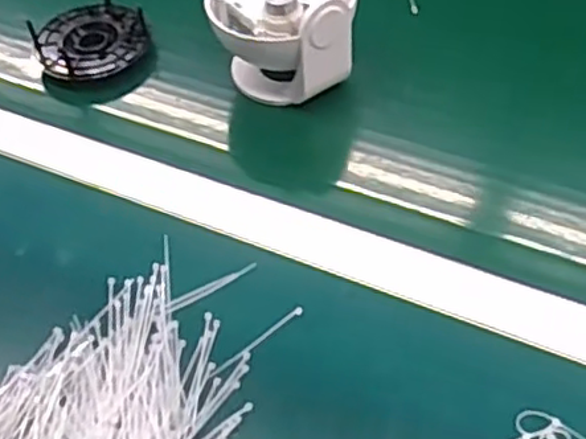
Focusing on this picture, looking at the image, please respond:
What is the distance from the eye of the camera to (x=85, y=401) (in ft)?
1.548

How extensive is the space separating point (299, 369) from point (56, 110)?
1.158 ft

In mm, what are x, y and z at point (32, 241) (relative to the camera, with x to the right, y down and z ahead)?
(-186, 16, 558)

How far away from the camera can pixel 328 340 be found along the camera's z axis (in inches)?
19.41

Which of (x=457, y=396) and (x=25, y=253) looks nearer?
(x=457, y=396)

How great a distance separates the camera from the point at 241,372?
1.582 feet

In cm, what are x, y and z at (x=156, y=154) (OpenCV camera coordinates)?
(-11.8, -5.7, 68.0)

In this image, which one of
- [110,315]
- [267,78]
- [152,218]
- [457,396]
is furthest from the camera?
[267,78]

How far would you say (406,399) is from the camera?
468 mm

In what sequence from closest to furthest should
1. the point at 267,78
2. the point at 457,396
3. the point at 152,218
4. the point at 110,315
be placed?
the point at 457,396 < the point at 110,315 < the point at 152,218 < the point at 267,78

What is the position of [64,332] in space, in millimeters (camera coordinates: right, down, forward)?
(-148, 73, 507)

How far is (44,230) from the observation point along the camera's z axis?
56.2 centimetres

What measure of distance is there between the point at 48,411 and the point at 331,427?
0.557 ft

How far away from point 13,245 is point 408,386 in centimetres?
29.2

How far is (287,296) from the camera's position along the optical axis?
1.686 feet

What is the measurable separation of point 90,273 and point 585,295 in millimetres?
325

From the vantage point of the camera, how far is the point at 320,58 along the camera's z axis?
0.594 metres

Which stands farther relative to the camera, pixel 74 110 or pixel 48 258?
pixel 74 110

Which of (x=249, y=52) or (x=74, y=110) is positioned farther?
(x=74, y=110)

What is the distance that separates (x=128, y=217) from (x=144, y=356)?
4.68 inches

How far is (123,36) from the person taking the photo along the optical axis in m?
0.684

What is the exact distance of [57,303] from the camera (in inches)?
20.52

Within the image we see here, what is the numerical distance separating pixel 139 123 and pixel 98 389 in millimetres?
279
